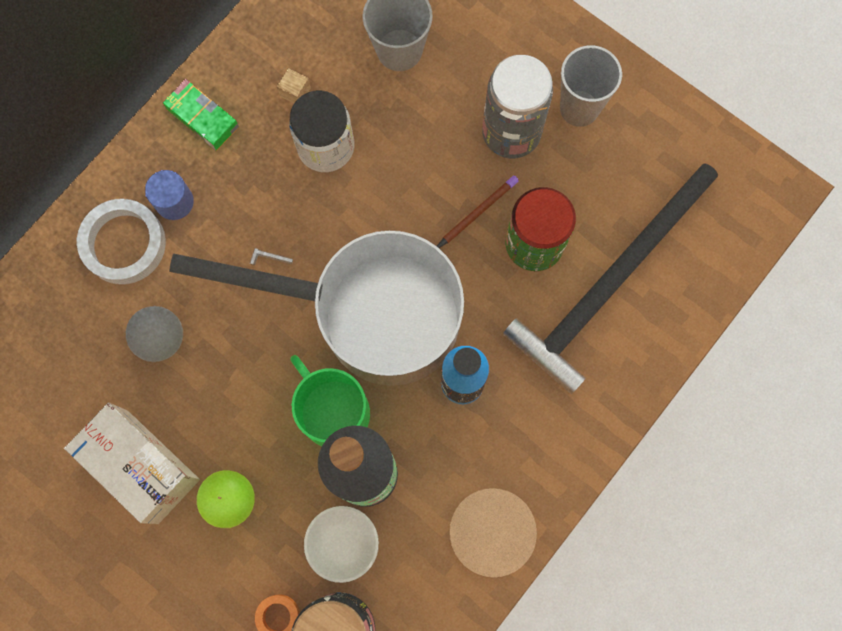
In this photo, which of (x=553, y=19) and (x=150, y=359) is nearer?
(x=150, y=359)

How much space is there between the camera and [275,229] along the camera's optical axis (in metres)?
1.29

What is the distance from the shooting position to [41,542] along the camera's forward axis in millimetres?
1212

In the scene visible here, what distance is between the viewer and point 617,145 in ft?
4.31

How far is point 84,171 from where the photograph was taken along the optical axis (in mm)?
1311

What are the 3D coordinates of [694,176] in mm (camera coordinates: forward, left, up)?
(1281, -341, 174)

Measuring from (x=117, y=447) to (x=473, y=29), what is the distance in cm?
69.2

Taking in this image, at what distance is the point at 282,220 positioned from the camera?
129.5cm

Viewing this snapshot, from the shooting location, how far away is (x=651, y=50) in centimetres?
207.3

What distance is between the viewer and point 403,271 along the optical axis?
127.5cm

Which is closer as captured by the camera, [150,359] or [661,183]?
[150,359]

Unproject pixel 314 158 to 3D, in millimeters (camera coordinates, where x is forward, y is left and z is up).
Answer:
(1257, 130, 193)

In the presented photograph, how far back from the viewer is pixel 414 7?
1.29m

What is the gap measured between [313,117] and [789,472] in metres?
1.17

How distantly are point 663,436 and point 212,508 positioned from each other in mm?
1013

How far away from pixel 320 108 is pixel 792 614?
1264mm

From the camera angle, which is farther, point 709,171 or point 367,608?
point 709,171
